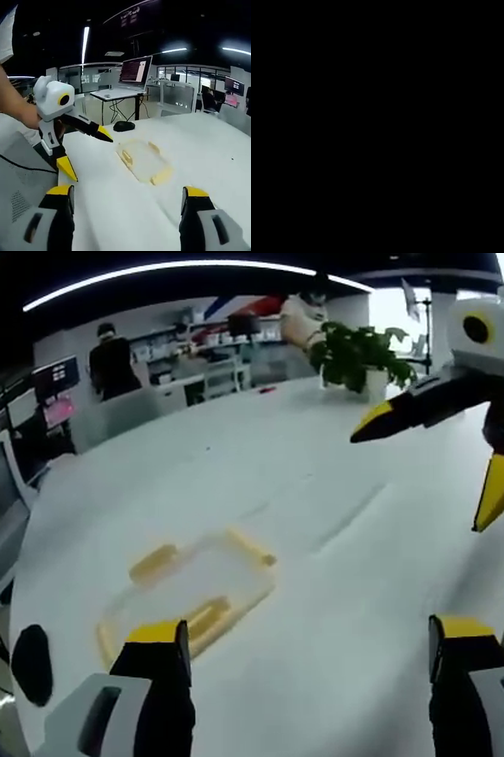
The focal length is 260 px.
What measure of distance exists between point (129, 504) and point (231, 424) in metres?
0.402

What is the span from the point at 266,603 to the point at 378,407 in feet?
0.676

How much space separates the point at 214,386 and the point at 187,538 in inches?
120.04

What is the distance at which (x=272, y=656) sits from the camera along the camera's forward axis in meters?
0.177

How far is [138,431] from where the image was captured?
94.8cm

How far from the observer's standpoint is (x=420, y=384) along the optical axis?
6.97 inches

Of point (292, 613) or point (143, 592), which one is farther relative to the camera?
point (143, 592)

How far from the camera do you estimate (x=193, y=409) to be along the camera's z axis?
105.7cm

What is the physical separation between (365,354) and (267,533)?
0.689 meters

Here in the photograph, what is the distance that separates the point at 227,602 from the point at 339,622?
9.5cm

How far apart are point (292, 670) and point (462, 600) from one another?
0.542 ft

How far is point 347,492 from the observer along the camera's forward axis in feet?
1.116

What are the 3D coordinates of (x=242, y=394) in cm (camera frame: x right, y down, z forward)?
(-6.1, -52.3, 115.0)

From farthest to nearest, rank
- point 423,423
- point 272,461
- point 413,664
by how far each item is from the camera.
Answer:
point 272,461 > point 423,423 > point 413,664

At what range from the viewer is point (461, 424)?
1.666 ft

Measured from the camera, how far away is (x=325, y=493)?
1.139ft

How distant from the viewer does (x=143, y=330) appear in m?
3.803

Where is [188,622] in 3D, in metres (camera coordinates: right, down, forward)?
(-0.053, 0.090, 0.181)

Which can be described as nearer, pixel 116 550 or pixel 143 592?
pixel 143 592

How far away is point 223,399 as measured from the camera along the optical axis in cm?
111.5

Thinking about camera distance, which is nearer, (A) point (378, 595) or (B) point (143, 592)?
(A) point (378, 595)

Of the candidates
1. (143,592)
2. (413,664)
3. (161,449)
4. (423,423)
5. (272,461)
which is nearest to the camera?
(413,664)

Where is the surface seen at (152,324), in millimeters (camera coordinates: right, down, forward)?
(-2184, -3417, 3831)
